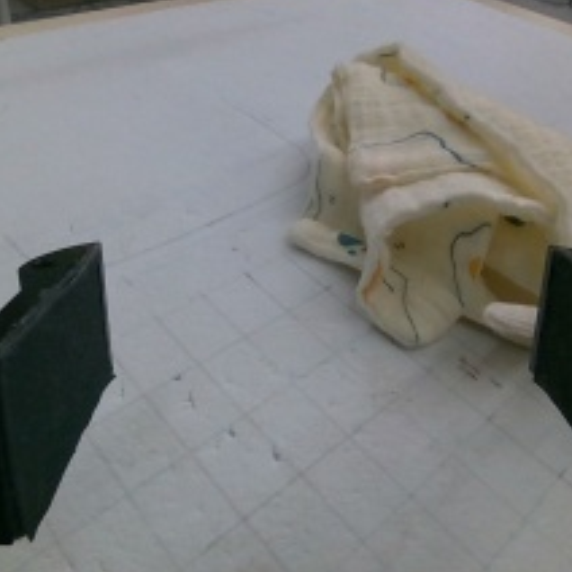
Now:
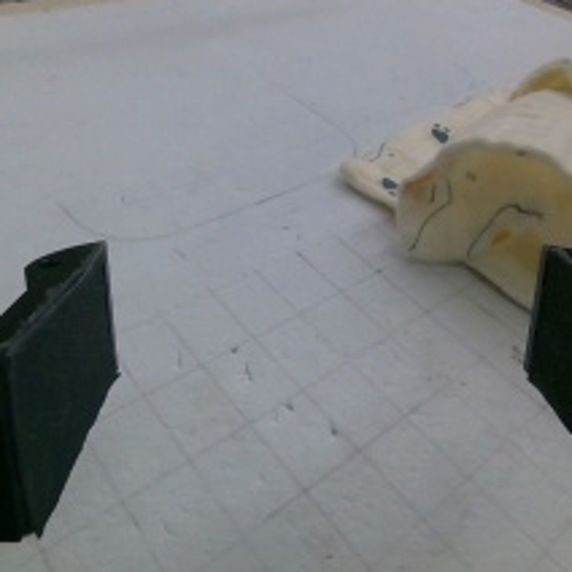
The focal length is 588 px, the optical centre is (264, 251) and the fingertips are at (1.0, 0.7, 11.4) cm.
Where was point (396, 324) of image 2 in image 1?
[343, 342]
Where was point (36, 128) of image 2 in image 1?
out of view
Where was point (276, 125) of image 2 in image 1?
[230, 143]
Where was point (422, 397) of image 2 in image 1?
[366, 416]
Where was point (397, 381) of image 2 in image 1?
[342, 400]
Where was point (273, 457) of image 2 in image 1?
[213, 486]
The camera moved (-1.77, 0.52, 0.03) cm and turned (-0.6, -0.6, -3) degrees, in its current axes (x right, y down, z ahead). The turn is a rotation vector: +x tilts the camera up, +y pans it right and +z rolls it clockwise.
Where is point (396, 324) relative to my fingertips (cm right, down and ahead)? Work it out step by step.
Same point in image 1: (343, 342)
Lens distortion: small
Without the rotation = (343, 342) rotated by (0.6, 0.6, 3) degrees = (344, 340)
Parallax in x = 344 - 396 = -52 px
Pixels from centre = 344 - 264 = 80 px
Depth = (focal length * move right - pixels from centre * move ahead) / parallax = (588 * (-1.77) - 80 * 0.03) / (-52) = (-1040.76 - 2.4) / (-52) = -1043.16 / (-52) = 20.1 cm
Right of the camera = (x - centre x) * depth / focal length = (396 - 264) * 20.1 / 588 = 4.5 cm
Down from the camera = (y - centre y) * depth / focal length = (324 - 251) * 20.1 / 588 = 2.5 cm
From the fingertips = (right, down, depth) - fingertips = (4.5, 2.5, 20.1) - (1.0, 0.7, 11.4) = (3.5, 1.8, 8.7) cm
Is that point where the fingertips would close? no
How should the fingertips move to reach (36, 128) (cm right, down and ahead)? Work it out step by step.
Same point in image 1: out of view, so can't triangulate
Estimated depth ~ 26.7 cm
Right of the camera = (x - centre x) * depth / focal length = (36 - 264) * 26.7 / 588 = -10.4 cm
Down from the camera = (y - centre y) * depth / focal length = (128 - 251) * 26.7 / 588 = -5.6 cm
From the fingertips = (right, down, depth) - fingertips = (-10.4, -5.6, 26.7) - (1.0, 0.7, 11.4) = (-11.4, -6.3, 15.3) cm
Is that point where the fingertips would close? no
